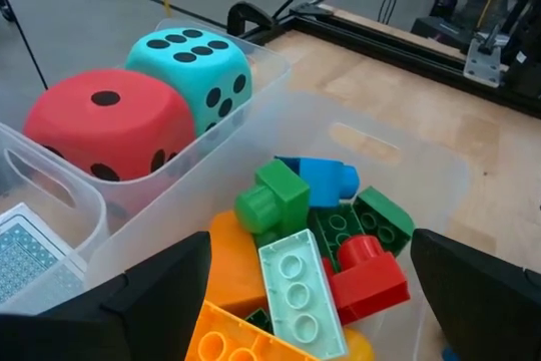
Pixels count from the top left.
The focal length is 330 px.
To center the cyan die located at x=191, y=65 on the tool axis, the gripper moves 74 millimeters left and 56 millimeters up.
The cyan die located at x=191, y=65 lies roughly 180 millimeters from the fingertips.
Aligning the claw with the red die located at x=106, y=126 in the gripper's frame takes 108 millimeters left and 23 millimeters up.
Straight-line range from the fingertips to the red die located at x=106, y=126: 140 millimeters.
